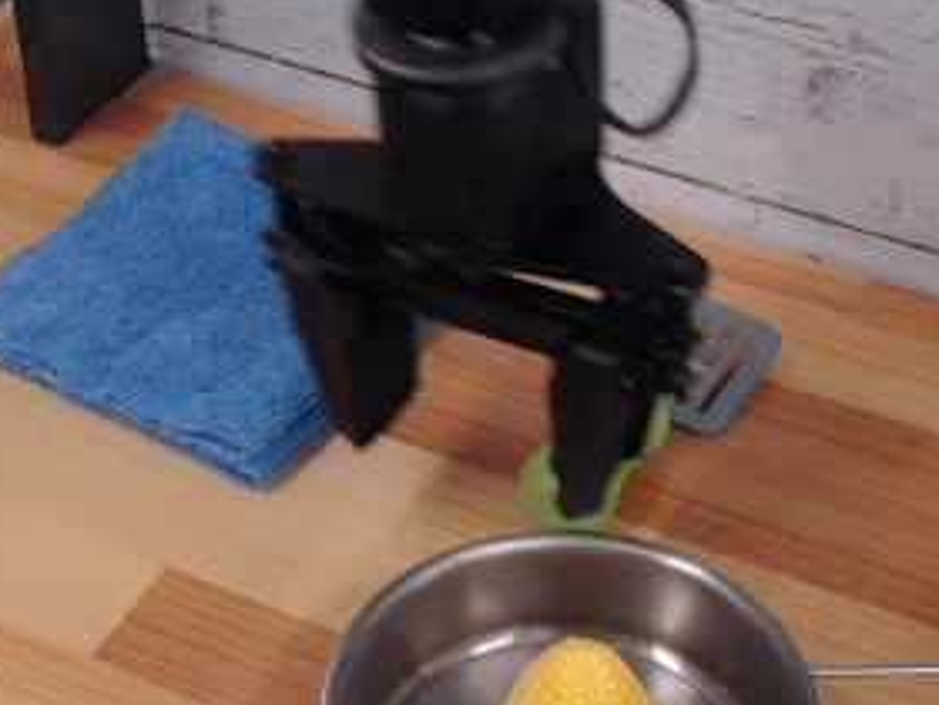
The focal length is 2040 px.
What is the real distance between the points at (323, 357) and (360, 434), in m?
0.023
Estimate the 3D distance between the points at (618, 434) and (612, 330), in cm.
2.3
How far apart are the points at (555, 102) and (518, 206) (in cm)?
2.2
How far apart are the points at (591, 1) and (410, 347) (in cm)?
10.0
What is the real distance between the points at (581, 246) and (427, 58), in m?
0.053
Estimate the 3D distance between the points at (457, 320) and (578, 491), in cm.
4.4
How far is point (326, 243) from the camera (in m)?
0.431
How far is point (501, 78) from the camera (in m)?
0.371
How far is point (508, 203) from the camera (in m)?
0.395
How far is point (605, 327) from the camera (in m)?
0.407
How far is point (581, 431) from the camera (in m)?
0.420
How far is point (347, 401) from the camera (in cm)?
45.2
